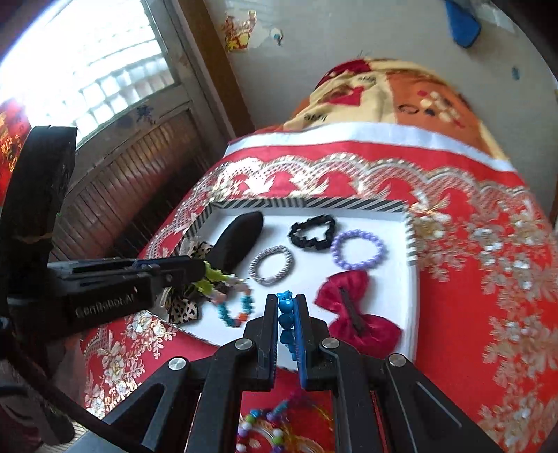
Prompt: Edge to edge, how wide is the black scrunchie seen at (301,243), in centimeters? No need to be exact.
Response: 6 cm

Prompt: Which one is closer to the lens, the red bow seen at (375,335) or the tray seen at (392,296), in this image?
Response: the red bow

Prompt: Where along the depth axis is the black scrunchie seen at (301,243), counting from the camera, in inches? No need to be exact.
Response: 11 in

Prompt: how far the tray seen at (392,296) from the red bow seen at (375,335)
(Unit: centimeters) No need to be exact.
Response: 6 cm

